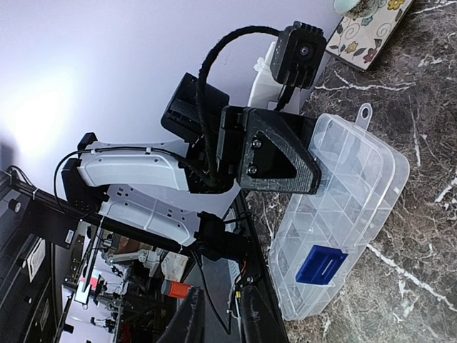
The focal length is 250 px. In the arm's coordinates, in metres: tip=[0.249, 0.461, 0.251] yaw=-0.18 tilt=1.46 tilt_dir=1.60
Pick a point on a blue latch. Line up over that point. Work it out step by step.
Blue latch: at (324, 261)
Spot straight below the gripper: (424, 308)
Error right in the picture ≈ 0.024 m, after correcting for the viewing angle (in raw pixels, the point is left of the landing spot)
Error up in the picture ≈ 0.014 m
Picture right, in the arm's axes = (cos(yaw), sin(yaw)) = (cos(-0.18), sin(-0.18)) = (0.984, -0.179)
Picture up, in the arm's axes = (-sin(yaw), cos(yaw)) = (0.179, 0.984)
Move = error right × picture right + error up × picture up = 0.024 × (0.984, -0.179) + 0.014 × (0.179, 0.984) = (0.026, 0.009) m
Target = tip + move = (0.249, 0.461) + (0.026, 0.009) = (0.275, 0.470) m
Length of the move = √(0.026² + 0.009²) = 0.028 m
Lined up before the move (within 0.02 m)? 0.028 ≥ 0.02, so no
